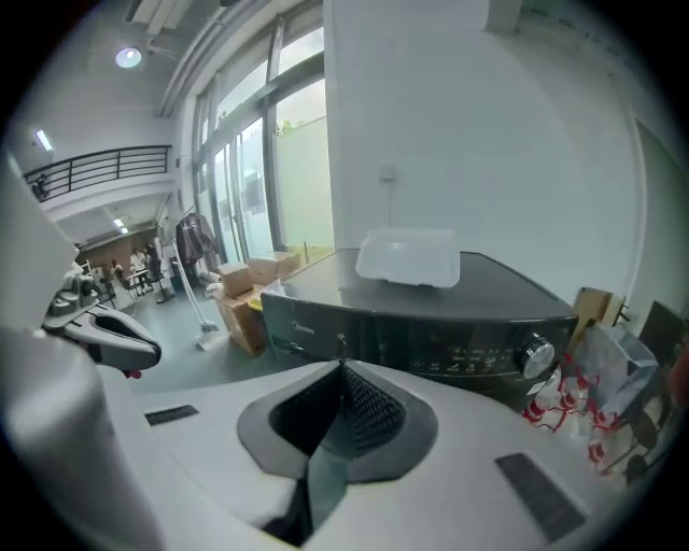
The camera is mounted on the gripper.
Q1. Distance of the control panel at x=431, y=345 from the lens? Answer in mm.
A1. 196 mm.

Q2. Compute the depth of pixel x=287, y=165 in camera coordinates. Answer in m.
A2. 1.477 m.

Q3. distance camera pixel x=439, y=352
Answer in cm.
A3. 19.5 cm.

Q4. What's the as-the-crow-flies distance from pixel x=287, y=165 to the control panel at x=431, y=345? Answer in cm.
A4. 196.0 cm.

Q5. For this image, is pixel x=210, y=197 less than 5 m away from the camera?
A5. Yes.

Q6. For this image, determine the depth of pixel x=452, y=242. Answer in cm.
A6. 23.7 cm.

